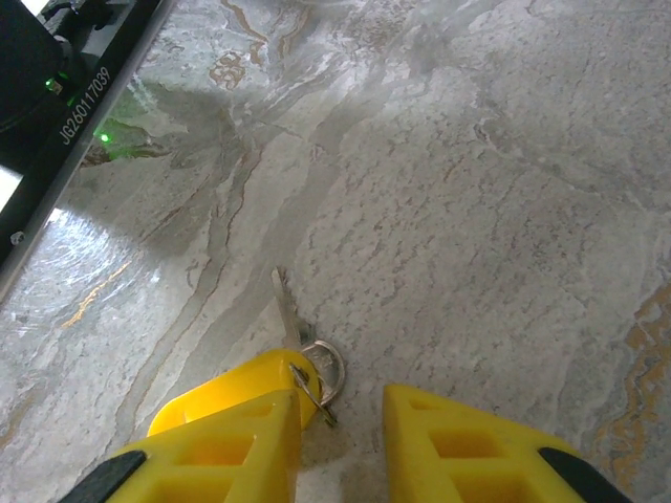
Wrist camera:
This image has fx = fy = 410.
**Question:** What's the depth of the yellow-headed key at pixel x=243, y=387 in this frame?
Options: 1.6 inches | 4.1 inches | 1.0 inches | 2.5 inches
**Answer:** 4.1 inches

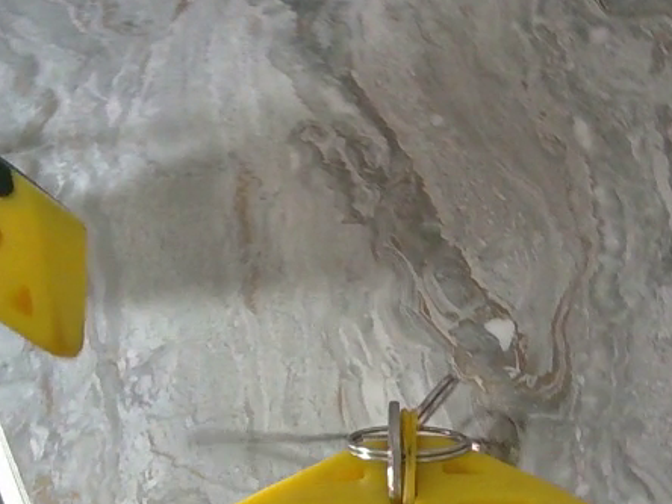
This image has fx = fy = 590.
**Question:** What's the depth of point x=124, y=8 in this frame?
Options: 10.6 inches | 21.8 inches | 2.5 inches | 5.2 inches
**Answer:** 21.8 inches

